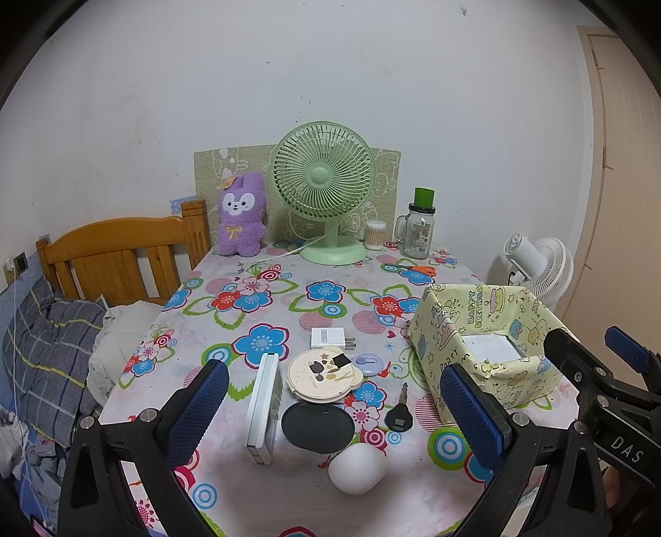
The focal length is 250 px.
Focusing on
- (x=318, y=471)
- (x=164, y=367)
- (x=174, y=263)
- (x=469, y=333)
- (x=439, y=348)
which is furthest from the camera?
(x=174, y=263)

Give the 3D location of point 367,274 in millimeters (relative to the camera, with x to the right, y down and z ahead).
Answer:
(76, -30, 561)

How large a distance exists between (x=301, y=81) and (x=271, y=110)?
0.119 m

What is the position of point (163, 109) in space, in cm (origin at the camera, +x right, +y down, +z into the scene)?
(-50.1, -53.0, 48.1)

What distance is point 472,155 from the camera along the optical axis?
25.66 inches

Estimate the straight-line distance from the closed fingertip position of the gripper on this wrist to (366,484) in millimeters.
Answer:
146

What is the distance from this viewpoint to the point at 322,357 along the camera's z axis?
291 millimetres

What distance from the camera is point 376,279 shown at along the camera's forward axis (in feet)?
1.787

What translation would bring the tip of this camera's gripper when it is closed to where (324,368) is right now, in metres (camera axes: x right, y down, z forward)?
(-0.009, 0.054, 0.143)

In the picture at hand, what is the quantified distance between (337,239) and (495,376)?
520 millimetres

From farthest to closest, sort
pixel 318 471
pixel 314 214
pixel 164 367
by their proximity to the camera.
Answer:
pixel 314 214 > pixel 164 367 > pixel 318 471

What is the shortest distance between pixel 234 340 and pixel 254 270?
0.797 ft

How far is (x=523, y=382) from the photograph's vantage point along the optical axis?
0.202 metres

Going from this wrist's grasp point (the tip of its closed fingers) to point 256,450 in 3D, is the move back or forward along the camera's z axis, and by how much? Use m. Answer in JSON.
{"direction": "forward", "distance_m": 0.050}

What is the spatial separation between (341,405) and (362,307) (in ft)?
0.684

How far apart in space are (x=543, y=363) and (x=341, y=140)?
0.486 meters

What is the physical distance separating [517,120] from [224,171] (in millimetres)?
1005

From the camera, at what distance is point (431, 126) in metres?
0.604

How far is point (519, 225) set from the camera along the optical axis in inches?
30.83

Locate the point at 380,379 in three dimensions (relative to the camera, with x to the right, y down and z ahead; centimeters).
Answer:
(6.0, 11.6, 30.6)

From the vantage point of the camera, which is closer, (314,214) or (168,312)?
(168,312)

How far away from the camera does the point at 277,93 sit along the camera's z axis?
1.731ft

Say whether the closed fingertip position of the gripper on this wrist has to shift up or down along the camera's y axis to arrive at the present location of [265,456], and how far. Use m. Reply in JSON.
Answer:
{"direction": "down", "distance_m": 0.119}

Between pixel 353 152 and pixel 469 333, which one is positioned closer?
pixel 469 333

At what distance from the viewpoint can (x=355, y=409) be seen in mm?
266

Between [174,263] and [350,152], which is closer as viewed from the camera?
[350,152]

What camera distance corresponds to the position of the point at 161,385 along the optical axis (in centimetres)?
26.3
